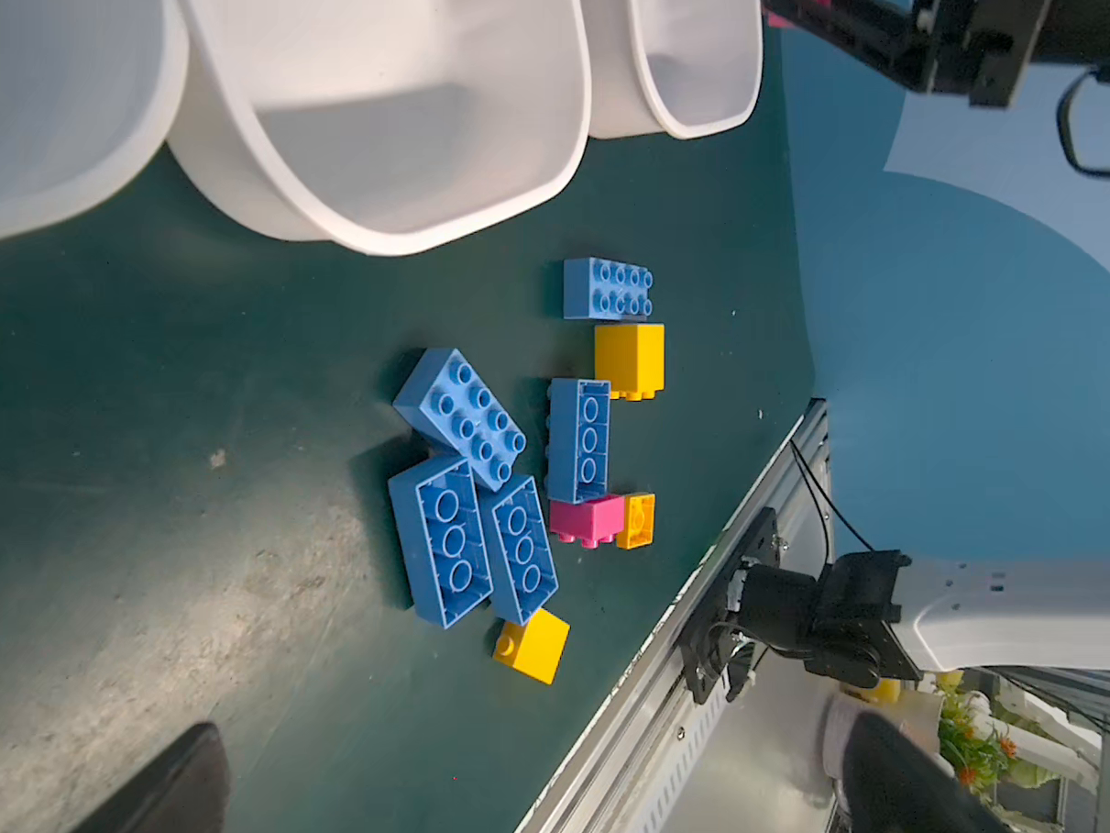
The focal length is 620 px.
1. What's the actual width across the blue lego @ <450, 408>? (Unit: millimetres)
Approximately 32 millimetres.
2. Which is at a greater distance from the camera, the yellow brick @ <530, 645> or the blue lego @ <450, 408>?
The yellow brick.
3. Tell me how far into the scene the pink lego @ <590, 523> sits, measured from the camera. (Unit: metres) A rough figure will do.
Approximately 0.34 metres.
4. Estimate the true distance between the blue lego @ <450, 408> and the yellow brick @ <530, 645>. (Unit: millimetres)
Approximately 139 millimetres.
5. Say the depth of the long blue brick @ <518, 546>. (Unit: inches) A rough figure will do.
Approximately 12 inches.
